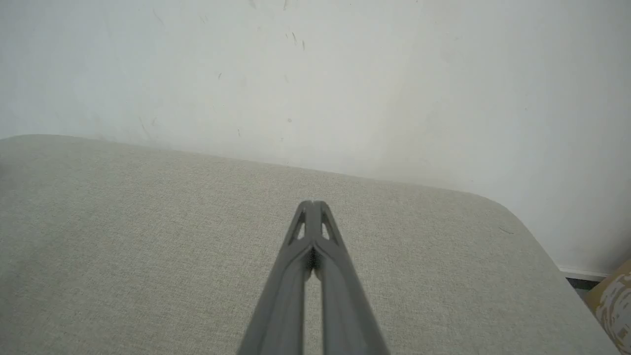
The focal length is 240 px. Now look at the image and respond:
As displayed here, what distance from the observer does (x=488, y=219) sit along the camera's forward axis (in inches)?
15.26

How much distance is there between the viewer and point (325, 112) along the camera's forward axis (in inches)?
20.89

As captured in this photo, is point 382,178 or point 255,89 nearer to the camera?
point 255,89

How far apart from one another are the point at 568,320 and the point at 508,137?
1.229 ft

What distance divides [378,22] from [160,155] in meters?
0.468

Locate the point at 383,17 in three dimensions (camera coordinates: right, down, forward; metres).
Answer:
(0.122, -0.277, 0.416)

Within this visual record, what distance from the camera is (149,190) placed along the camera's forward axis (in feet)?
1.134

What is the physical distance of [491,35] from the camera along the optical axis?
404mm

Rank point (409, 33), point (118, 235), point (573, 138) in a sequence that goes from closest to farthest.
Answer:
point (118, 235) < point (409, 33) < point (573, 138)

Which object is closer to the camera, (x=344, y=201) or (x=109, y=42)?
(x=344, y=201)

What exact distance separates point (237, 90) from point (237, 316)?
1.511ft

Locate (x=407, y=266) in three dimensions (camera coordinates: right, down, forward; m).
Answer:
(0.108, 0.103, 0.279)

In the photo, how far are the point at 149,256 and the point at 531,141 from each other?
2.288 feet

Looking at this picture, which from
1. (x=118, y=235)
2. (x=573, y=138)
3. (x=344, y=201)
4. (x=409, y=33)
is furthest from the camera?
(x=573, y=138)

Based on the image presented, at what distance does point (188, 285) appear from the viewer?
0.755 feet

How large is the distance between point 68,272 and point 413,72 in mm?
571

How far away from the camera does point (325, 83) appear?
49.6cm

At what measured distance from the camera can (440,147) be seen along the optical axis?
53.6 cm

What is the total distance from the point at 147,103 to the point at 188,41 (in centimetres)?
20.5

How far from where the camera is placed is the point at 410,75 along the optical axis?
0.462m

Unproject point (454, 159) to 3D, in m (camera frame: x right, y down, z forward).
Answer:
(0.321, -0.040, 0.548)

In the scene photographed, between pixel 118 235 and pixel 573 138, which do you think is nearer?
pixel 118 235

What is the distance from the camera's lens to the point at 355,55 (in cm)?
45.8
